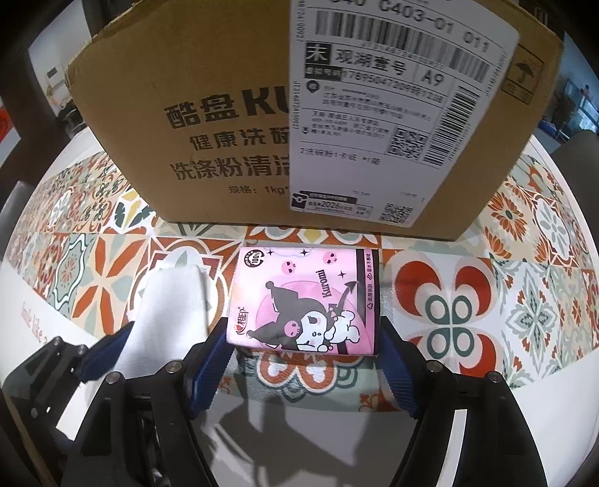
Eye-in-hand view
Tell me how wide the small pink packet at (294, 298) is. [meters] -> about 0.047 m
Which is nearer to us in this shot, the printed label at (394, 85) or the small pink packet at (294, 298)? -> the printed label
The printed label at (394, 85) is how far from the small pink packet at (294, 298) in meters? -> about 0.093 m
